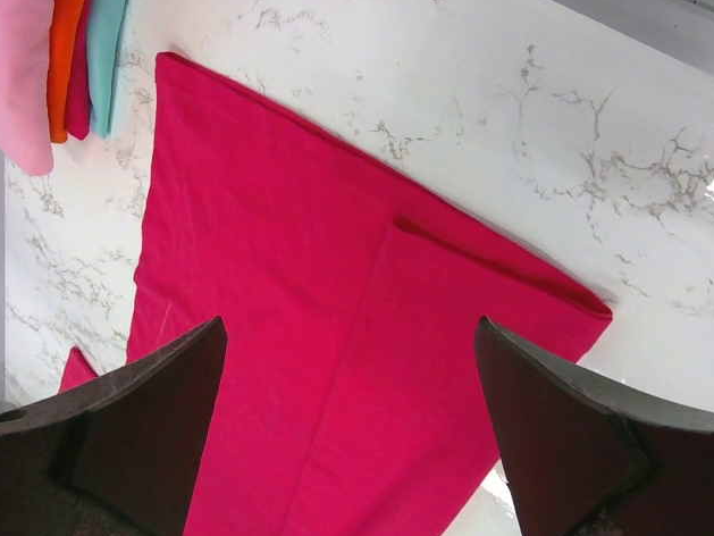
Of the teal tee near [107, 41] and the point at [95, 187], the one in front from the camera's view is the teal tee near [107, 41].
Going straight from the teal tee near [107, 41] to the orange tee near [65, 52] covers 35 mm.
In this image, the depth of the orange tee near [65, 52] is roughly 326 mm.
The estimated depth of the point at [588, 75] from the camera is 192 mm.
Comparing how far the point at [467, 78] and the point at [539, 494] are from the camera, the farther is the point at [467, 78].
